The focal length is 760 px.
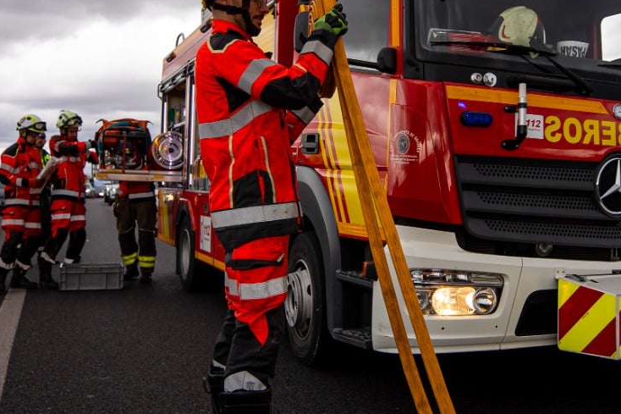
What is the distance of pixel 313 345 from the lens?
430 cm

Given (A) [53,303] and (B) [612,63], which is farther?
(A) [53,303]

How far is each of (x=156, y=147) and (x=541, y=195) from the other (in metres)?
5.72

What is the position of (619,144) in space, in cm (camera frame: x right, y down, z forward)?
(143, -29, 344)

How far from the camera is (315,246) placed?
415cm

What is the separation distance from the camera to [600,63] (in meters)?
3.69

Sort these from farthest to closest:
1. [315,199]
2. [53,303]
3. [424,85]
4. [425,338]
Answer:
[53,303] > [315,199] > [424,85] > [425,338]

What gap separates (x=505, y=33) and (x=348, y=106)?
113 centimetres

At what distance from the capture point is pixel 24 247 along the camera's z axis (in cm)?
811

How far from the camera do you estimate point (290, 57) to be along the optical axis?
3403 mm

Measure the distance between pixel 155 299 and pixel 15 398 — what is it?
3334 millimetres

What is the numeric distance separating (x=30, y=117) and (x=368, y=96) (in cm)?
561

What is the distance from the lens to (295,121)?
127 inches

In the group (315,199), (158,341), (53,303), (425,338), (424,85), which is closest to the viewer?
(425,338)

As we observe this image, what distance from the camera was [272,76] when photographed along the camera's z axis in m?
2.68

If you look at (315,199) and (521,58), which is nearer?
(521,58)

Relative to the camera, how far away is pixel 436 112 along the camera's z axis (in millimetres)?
3206

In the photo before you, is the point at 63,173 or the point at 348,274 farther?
the point at 63,173

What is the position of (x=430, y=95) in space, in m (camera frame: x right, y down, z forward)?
(0.52, -0.48, 3.23)

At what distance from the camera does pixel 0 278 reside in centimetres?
760

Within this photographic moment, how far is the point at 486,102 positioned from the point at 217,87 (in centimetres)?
116

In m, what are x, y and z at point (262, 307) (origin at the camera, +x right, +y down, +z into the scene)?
(-0.17, 0.37, 2.81)

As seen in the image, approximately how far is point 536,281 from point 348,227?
946 millimetres
